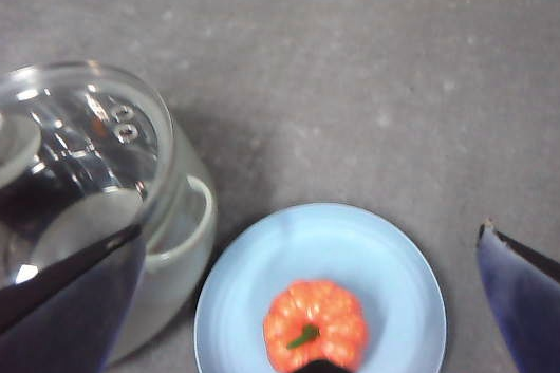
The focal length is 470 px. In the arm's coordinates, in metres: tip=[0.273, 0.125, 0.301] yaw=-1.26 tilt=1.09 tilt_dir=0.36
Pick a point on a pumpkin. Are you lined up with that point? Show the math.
Pumpkin: at (315, 321)
Going straight down, the gripper lands: below the image
Error right in the image ≈ -0.016 m
Error up in the image ≈ 0.063 m
Image right, in the arm's axes = (cos(yaw), sin(yaw)) = (cos(-1.26), sin(-1.26)) = (0.306, -0.952)
Image up, in the arm's axes = (-sin(yaw), cos(yaw)) = (0.952, 0.306)
Move = error right · image right + error up · image up = -0.016 · (0.306, -0.952) + 0.063 · (0.952, 0.306) = (0.055, 0.035) m
New position = tip + move = (0.273, 0.125) + (0.055, 0.035) = (0.328, 0.160) m
Length of the move = √(0.055² + 0.035²) = 0.065 m
Lined up (within 0.02 m)? 0.065 ≥ 0.02, so no
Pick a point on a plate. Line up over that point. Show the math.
Plate: at (389, 284)
Going straight down, the gripper lands: below the image
Error right in the image ≈ 0.044 m
Error up in the image ≈ 0.111 m
Image right, in the arm's axes = (cos(yaw), sin(yaw)) = (cos(-1.26), sin(-1.26)) = (0.306, -0.952)
Image up, in the arm's axes = (-sin(yaw), cos(yaw)) = (0.952, 0.306)
Move = error right · image right + error up · image up = 0.044 · (0.306, -0.952) + 0.111 · (0.952, 0.306) = (0.119, -0.008) m
New position = tip + move = (0.273, 0.125) + (0.119, -0.008) = (0.392, 0.117) m
Length of the move = √(0.119² + (-0.008)²) = 0.119 m
Already lined up (within 0.02 m)? 0.119 ≥ 0.02, so no
